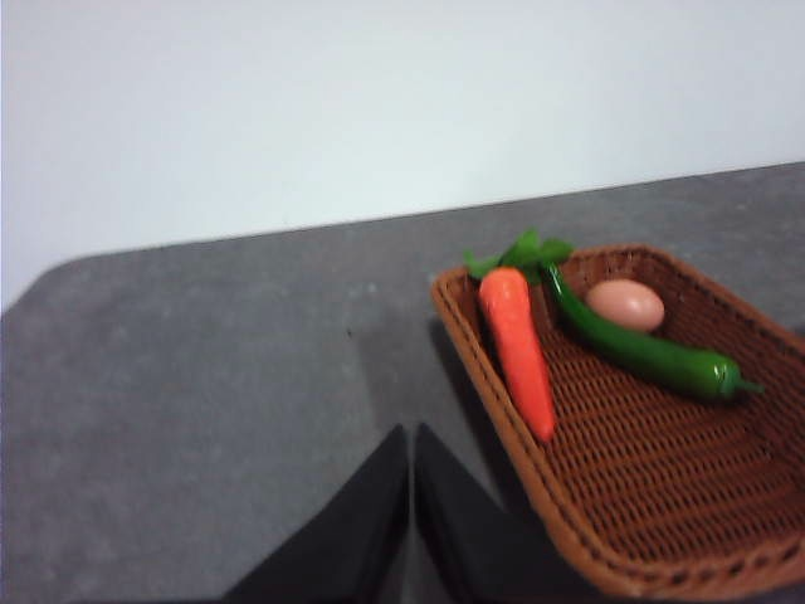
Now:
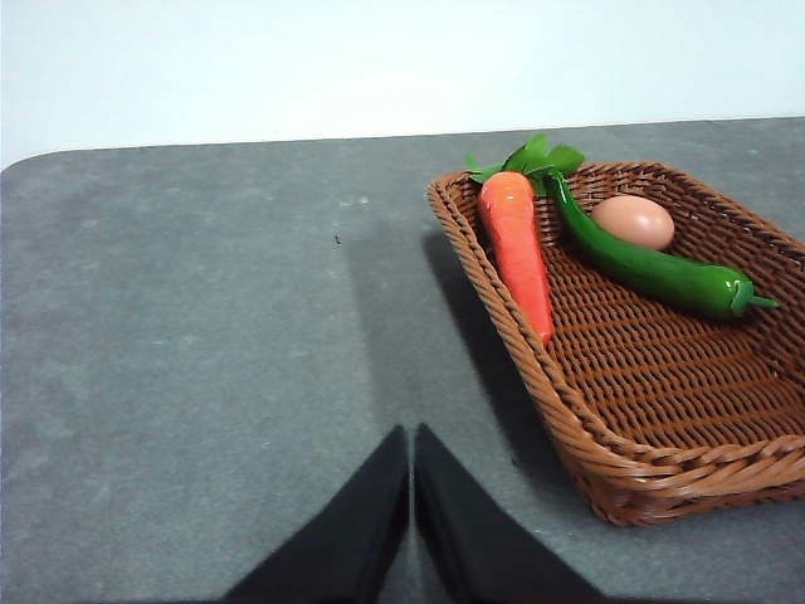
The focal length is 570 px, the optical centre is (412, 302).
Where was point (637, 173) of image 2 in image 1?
[625, 255]
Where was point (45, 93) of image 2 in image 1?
[72, 205]
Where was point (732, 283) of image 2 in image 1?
[719, 371]
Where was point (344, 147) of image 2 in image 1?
[350, 232]
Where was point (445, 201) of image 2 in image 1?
[447, 302]
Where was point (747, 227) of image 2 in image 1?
[731, 311]
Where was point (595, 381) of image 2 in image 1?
[598, 473]
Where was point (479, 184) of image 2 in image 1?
[478, 280]
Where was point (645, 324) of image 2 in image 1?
[642, 409]
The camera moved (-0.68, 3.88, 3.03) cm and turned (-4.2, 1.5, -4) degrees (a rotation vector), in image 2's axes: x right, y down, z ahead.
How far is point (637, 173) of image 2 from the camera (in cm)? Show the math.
In image 1: (625, 255)
Lens distortion: small
Without the rotation = (625, 255) rotated by (4.2, -1.5, 4) degrees = (614, 228)
Shift in y = 228 - 173 = 55 px
Pixels from centre = 228 - 302 = -74 px
Depth = (focal length · move down - pixels from centre · move ahead) / shift = (570 · 3.88 - (-74) · 3.03) / 55 = (2211.6 - (-224.22)) / 55 = 2435.82 / 55 = 44.3 cm
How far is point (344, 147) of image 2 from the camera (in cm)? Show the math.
In image 1: (350, 232)
Lens distortion: small
Without the rotation = (350, 232) rotated by (4.2, -1.5, 4) degrees = (341, 184)
Shift in y = 184 - 147 = 37 px
Pixels from centre = 184 - 302 = -118 px
Depth = (focal length · move down - pixels from centre · move ahead) / shift = (570 · 3.88 - (-118) · 3.03) / 37 = (2211.6 - (-357.54)) / 37 = 2569.14 / 37 = 69.4 cm
